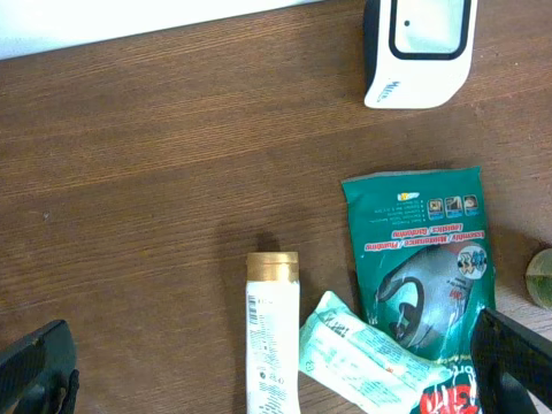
Q1. i need the depth for the point at column 182, row 209
(A) 375 millimetres
(B) 172 millimetres
A1. A

Q2. how far away is the point at column 415, row 158 from the camera in this shot
(A) 403 millimetres
(B) 712 millimetres
A2. A

Q3. Does the point at column 351, row 339 or the point at column 215, row 31 sit farther from the camera?
(A) the point at column 215, row 31
(B) the point at column 351, row 339
A3. A

Q4. What's the range from the camera to the point at column 298, row 128?
(A) 180 millimetres
(B) 587 millimetres
(C) 267 millimetres
(D) 396 millimetres
A4. D

